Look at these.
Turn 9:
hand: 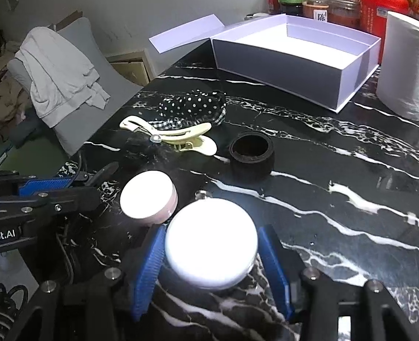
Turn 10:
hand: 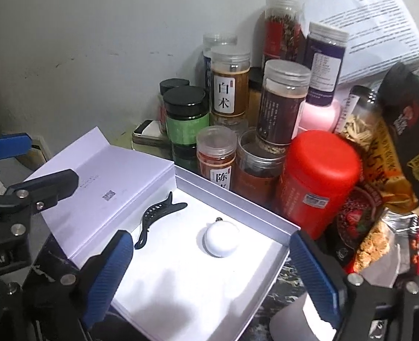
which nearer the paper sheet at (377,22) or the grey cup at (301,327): The grey cup.
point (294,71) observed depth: 236 millimetres.
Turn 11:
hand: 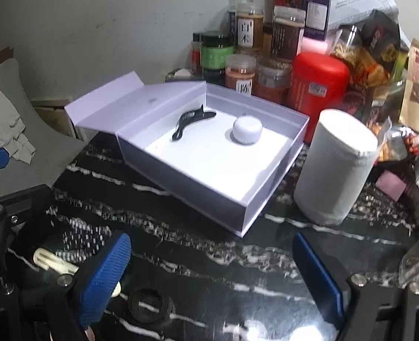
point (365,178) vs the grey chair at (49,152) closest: Point (365,178).
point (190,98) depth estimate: 429 millimetres.
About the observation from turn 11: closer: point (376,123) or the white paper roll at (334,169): The white paper roll at (334,169).
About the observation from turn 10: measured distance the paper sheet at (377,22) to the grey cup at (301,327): 422 millimetres.
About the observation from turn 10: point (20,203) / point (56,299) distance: 52 millimetres.
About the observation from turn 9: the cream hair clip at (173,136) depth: 231 millimetres.
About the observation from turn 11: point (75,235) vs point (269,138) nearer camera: Point (75,235).
